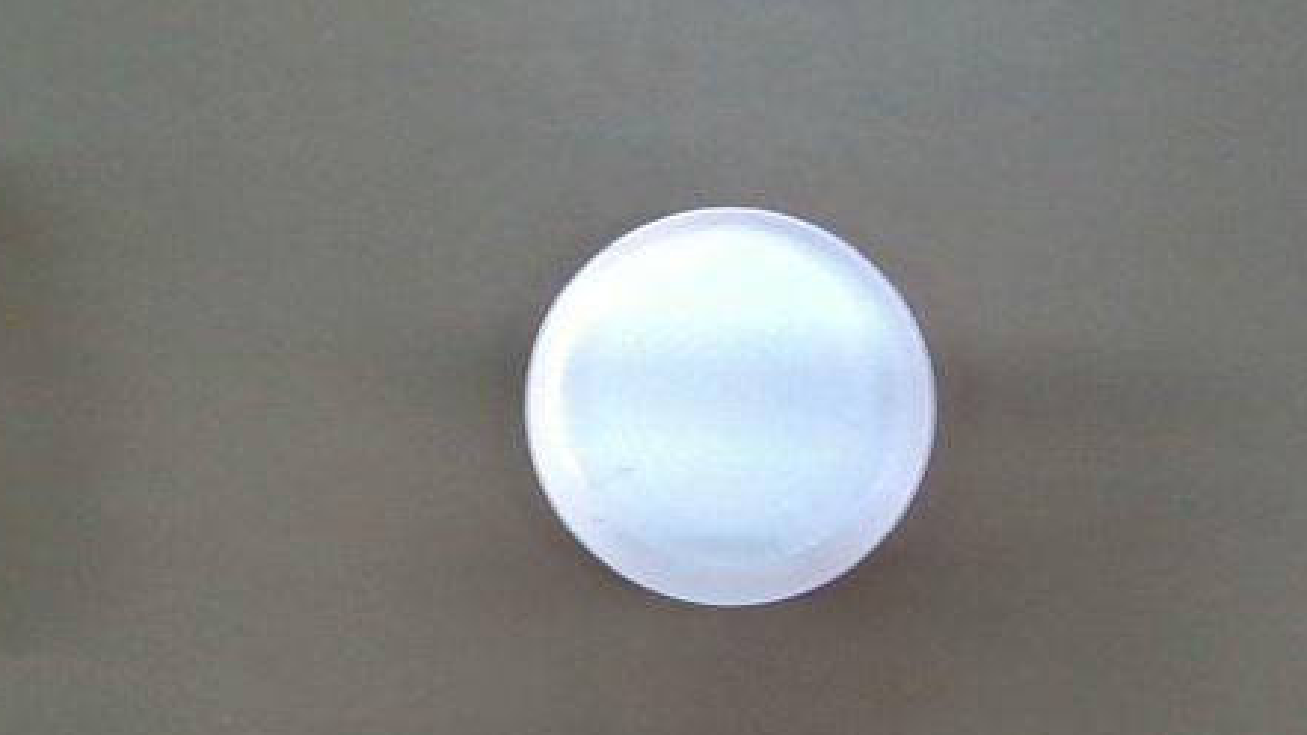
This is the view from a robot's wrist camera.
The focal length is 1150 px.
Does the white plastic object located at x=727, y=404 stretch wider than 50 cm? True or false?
false
